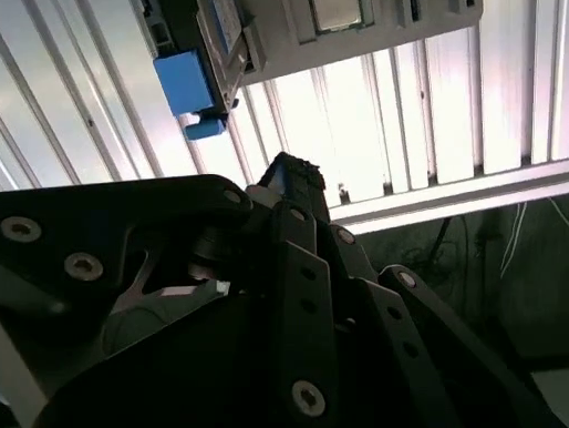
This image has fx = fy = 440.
The spot at <19, 222> is at a depth of 7.2 cm.
From where the picture was taken, the spot at <431, 44> is about 33.8 cm away.
Between the spot at <151, 165> and the spot at <86, 244>, the one lying at greater depth is the spot at <151, 165>.
Seen from the camera, of the spot at <435, 206> and the spot at <507, 376> the further one is the spot at <435, 206>.
Measured from the camera, the spot at <89, 345> is 7.2 cm away.
